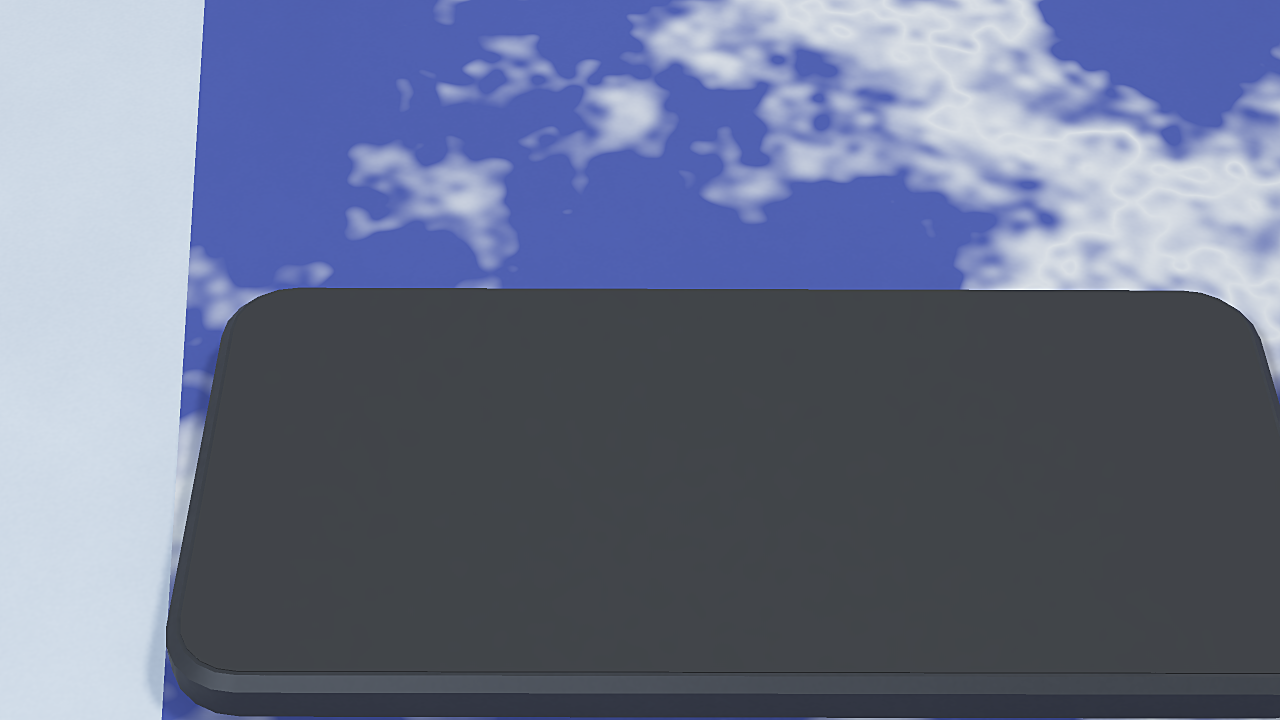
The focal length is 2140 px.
<question>what is distance of the spot at pixel (x=547, y=237) to the camera
[a] 12.4 cm
[b] 32.7 cm
[c] 20.2 cm</question>
<answer>[b] 32.7 cm</answer>
<question>Distance, the phone at (x=734, y=506) to the spot at pixel (x=657, y=228)?
[a] 11.4 cm
[b] 6.4 cm
[c] 3.6 cm</question>
<answer>[b] 6.4 cm</answer>
<question>Give me the range from the camera to the phone at (x=734, y=506).
[a] 27.9 cm
[b] 161.8 cm
[c] 90.0 cm
[d] 50.1 cm</question>
<answer>[a] 27.9 cm</answer>
<question>Which has the larger depth value, the spot at pixel (x=657, y=228) or the spot at pixel (x=335, y=552)?
[a] the spot at pixel (x=657, y=228)
[b] the spot at pixel (x=335, y=552)</question>
<answer>[a] the spot at pixel (x=657, y=228)</answer>
